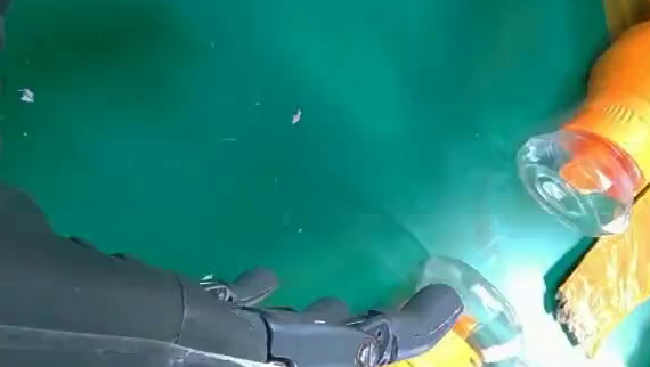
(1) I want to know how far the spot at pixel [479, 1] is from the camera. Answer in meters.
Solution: Close to 0.234 meters.
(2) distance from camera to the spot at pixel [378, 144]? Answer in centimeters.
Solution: About 23.7 centimeters.
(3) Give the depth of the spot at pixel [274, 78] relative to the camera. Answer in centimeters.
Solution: Somewhere near 19.9 centimeters.
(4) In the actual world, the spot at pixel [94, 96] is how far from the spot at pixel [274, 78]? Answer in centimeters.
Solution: Best guess: 6.7 centimeters.
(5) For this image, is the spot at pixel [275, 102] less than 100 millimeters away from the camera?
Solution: No
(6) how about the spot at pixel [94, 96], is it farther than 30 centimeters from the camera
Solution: No
